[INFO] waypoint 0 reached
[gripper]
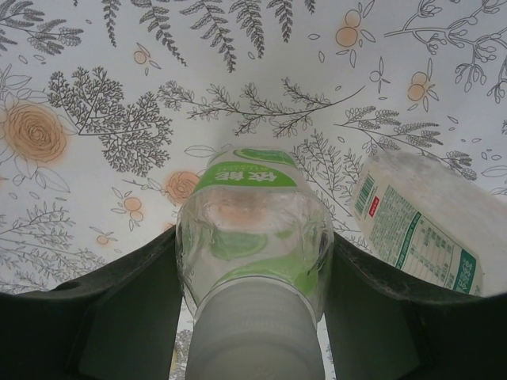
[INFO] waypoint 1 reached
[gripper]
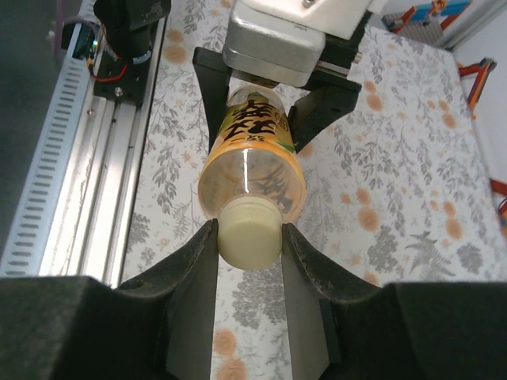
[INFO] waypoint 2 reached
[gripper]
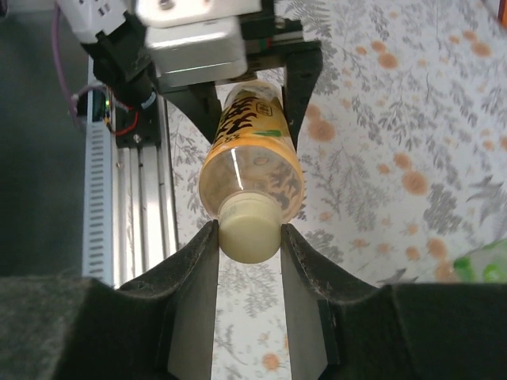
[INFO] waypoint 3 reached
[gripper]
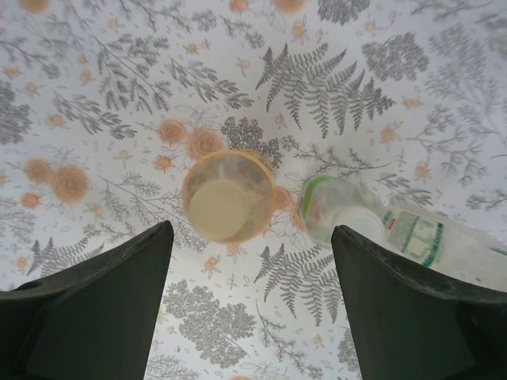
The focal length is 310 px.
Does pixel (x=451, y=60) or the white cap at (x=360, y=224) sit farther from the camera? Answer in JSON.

{"result": "pixel (x=451, y=60)"}

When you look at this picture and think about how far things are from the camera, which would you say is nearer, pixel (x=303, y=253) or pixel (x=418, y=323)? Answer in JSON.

{"result": "pixel (x=418, y=323)"}

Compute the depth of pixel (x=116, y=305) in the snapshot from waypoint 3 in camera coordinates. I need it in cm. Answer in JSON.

{"result_cm": 8.9}

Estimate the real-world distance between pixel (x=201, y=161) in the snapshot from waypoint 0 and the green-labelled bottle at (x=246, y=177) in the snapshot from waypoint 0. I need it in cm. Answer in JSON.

{"result_cm": 8.3}

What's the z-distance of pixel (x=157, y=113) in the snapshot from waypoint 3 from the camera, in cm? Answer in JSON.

{"result_cm": 36.5}

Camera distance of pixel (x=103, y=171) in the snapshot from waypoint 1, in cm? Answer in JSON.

{"result_cm": 43.0}

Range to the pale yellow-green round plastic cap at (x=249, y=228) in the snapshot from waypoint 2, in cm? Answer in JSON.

{"result_cm": 13.7}

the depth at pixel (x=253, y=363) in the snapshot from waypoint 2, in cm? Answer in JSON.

{"result_cm": 37.8}

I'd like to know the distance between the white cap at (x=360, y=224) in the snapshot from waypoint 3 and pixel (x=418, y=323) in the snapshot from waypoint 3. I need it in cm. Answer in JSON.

{"result_cm": 14.5}

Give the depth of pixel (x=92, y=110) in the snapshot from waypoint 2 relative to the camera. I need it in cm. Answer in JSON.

{"result_cm": 53.2}

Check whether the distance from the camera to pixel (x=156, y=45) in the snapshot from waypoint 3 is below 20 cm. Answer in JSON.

{"result": false}

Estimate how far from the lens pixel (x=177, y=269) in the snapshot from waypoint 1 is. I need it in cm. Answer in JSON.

{"result_cm": 8.8}

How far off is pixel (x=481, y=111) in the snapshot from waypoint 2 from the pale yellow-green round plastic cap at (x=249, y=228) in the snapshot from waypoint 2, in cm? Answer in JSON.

{"result_cm": 61.7}

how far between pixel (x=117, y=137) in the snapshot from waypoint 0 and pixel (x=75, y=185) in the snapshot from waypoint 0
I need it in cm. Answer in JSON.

{"result_cm": 5.1}

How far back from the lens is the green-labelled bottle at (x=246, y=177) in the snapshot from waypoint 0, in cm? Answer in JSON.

{"result_cm": 14.2}

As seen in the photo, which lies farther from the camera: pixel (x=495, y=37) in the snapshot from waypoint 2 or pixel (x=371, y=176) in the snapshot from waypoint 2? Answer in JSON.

{"result": "pixel (x=495, y=37) in the snapshot from waypoint 2"}

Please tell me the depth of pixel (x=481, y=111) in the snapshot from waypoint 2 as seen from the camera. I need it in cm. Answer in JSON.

{"result_cm": 56.3}

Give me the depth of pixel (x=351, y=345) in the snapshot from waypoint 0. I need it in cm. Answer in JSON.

{"result_cm": 9.2}

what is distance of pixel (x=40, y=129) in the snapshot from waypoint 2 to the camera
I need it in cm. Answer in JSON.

{"result_cm": 51.2}

